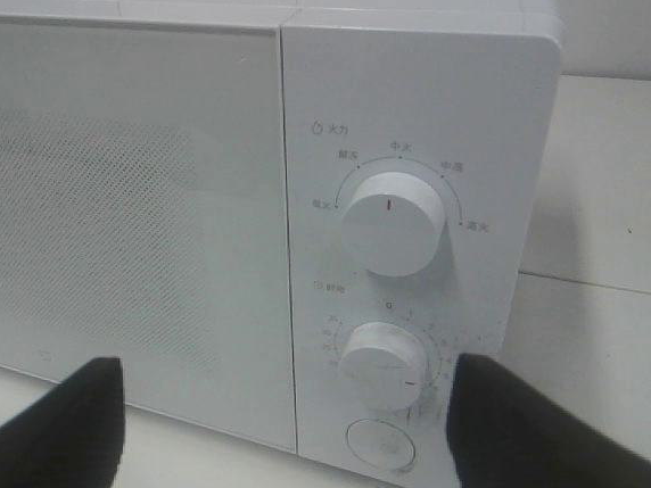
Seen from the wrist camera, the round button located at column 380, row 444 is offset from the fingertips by 2.0 inches right.
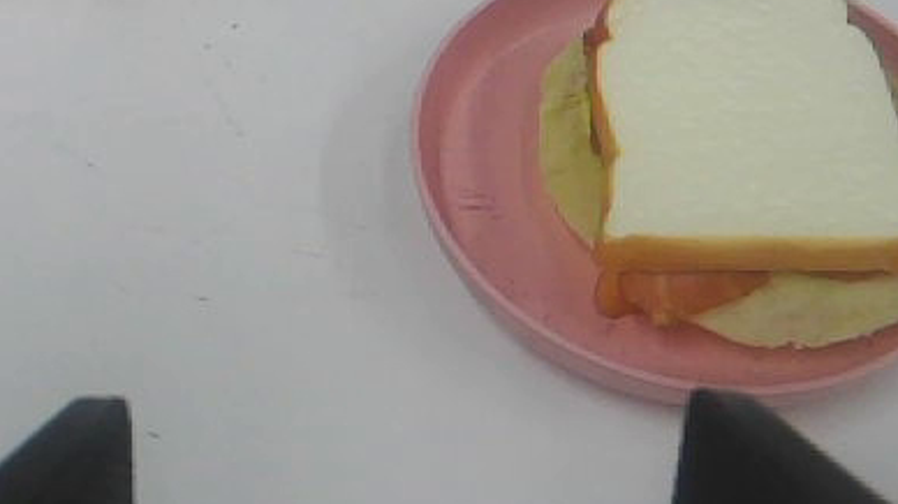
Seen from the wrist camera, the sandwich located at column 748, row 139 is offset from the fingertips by 4.9 inches right.
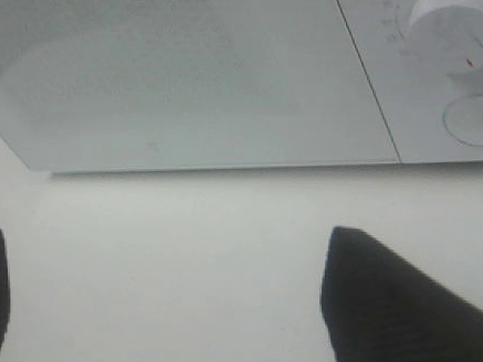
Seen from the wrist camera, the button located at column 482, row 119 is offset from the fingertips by 6.4 inches right.
